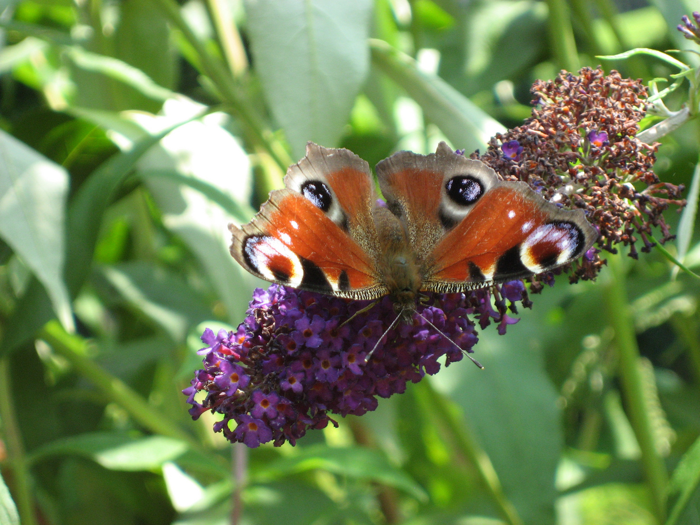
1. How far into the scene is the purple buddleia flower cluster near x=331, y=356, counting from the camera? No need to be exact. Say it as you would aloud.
fourteen centimetres
